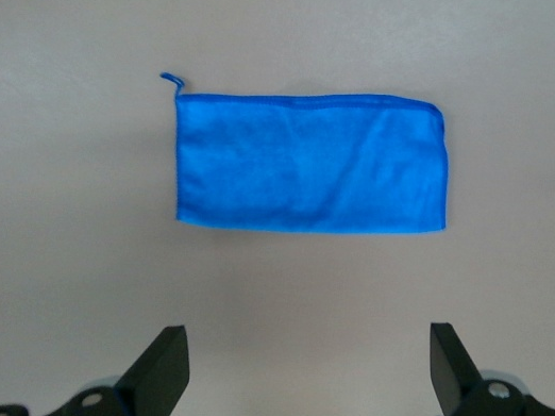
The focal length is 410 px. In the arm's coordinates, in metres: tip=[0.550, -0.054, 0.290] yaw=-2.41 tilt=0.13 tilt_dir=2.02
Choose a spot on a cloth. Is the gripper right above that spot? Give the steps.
Cloth: at (330, 163)
Where the gripper would land: (333, 173)
Error right in the picture ≈ -0.003 m
Error up in the picture ≈ 0.010 m
Picture right, in the arm's axes = (cos(yaw), sin(yaw)) = (cos(-2.41), sin(-2.41)) = (-0.744, -0.668)
Picture up, in the arm's axes = (-sin(yaw), cos(yaw)) = (0.668, -0.744)
Move = error right · picture right + error up · picture up = -0.003 · (-0.744, -0.668) + 0.010 · (0.668, -0.744) = (0.009, -0.005) m
Goal = tip + move = (0.550, -0.054) + (0.009, -0.005) = (0.559, -0.059) m
Length of the move = √(0.009² + (-0.005)²) = 0.010 m
Lined up (within 0.02 m)? 0.010 < 0.02, so yes
